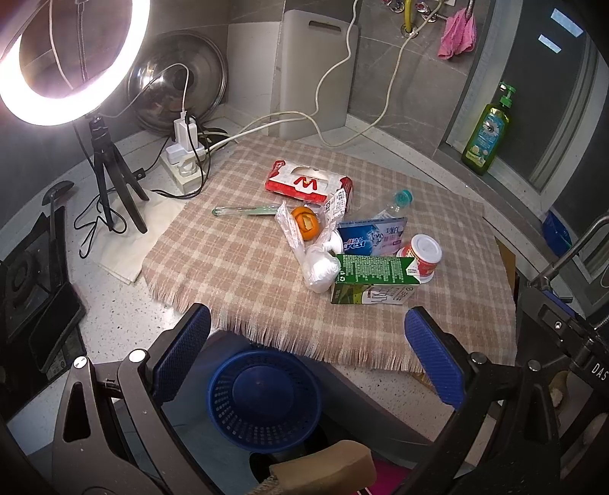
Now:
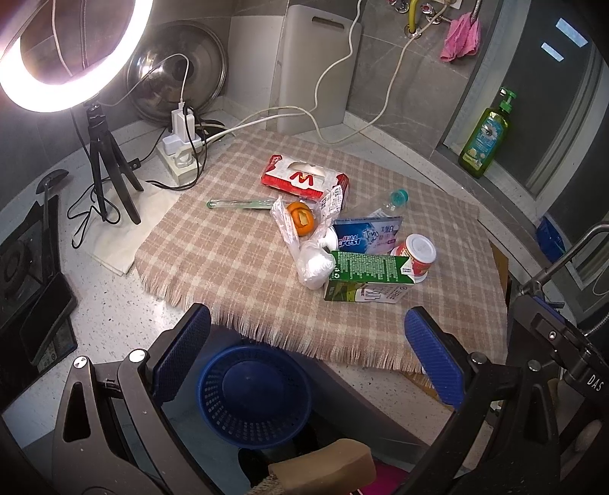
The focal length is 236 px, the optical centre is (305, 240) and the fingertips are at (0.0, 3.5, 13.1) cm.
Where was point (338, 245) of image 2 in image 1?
[344, 248]
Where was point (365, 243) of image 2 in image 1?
[370, 245]
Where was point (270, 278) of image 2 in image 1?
[277, 282]
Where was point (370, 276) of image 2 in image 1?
[376, 278]
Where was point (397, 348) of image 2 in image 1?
[404, 349]
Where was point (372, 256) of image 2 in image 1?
[378, 257]
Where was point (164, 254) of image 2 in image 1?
[171, 261]
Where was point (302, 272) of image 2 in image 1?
[307, 276]
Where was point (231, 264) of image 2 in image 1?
[237, 270]
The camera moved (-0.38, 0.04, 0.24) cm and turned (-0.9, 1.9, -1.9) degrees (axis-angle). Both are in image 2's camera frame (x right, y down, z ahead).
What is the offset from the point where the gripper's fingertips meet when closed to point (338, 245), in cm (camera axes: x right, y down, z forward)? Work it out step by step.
In image 1: (344, 248)
Lens distortion: small
With the camera's turn undone = (344, 248) rotated by (0.9, -1.9, 1.9) degrees = (336, 245)
Parallax in x = 336 - 338 = -2 px, too small to triangulate
Depth by eye: about 30.5 cm
Right of the camera = (x - centre x) * depth / focal length = (338 - 305) * 30.5 / 236 = 4.3 cm
Down from the camera = (y - centre y) * depth / focal length = (245 - 240) * 30.5 / 236 = 0.6 cm
From the fingertips = (right, down, depth) - fingertips = (4.3, 0.6, 30.5) - (0.0, 3.5, 13.1) = (4.3, -2.9, 17.4) cm
Is that point where the fingertips would close? no
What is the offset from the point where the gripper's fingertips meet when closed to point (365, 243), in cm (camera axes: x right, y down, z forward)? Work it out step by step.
In image 1: (370, 245)
Lens distortion: small
With the camera's turn undone = (370, 245) rotated by (0.9, -1.9, 1.9) degrees = (362, 243)
Parallax in x = 362 - 365 = -3 px, too small to triangulate
Depth by eye: about 32.3 cm
Right of the camera: about 8.4 cm
Down from the camera: about 0.3 cm
From the fingertips = (right, down, depth) - fingertips = (8.4, 0.3, 32.3) - (0.0, 3.5, 13.1) = (8.4, -3.2, 19.2) cm
Is that point where the fingertips would close? no
